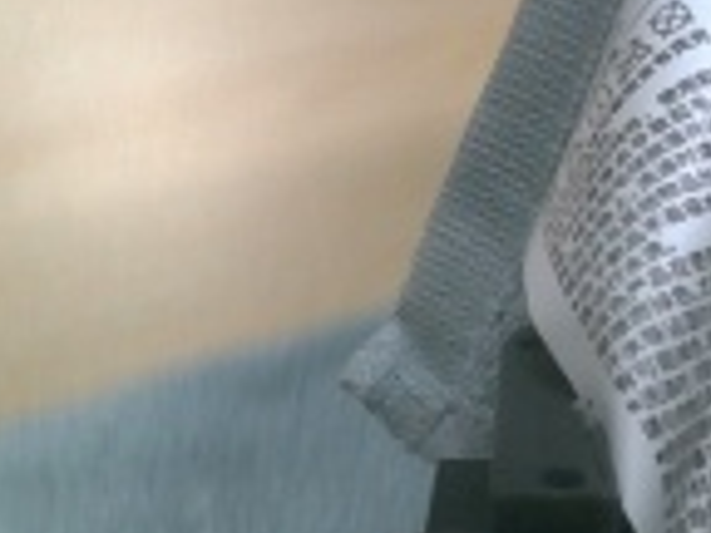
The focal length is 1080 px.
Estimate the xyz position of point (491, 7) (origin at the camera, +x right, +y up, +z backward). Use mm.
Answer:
(45, 84, -352)

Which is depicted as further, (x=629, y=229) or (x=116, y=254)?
(x=116, y=254)

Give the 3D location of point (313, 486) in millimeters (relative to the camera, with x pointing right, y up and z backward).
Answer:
(-8, -43, -209)

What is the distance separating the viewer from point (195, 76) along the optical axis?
11.90 inches

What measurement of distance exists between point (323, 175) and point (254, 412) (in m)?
0.082

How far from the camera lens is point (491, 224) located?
124 millimetres

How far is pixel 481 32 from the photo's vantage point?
1.120 feet

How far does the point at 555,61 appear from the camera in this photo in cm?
11.4

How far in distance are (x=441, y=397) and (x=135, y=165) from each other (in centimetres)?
16.7

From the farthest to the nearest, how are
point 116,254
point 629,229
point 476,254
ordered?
point 116,254 > point 476,254 > point 629,229

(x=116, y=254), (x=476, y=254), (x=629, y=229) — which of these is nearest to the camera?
(x=629, y=229)

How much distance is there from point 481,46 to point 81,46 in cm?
11.6

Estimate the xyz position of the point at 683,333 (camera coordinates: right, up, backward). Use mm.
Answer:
(26, -5, -83)

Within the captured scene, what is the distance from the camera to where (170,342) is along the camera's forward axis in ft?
0.771

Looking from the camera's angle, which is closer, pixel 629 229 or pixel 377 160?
pixel 629 229

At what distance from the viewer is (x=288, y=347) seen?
233 mm

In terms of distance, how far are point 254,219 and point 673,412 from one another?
0.628 ft

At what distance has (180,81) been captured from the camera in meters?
0.300

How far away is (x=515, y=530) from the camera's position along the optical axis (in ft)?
0.259

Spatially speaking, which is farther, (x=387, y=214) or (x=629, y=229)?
(x=387, y=214)

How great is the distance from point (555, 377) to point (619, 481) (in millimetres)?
18

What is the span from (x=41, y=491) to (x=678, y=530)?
14.7cm

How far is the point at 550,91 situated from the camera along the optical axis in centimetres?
11.5
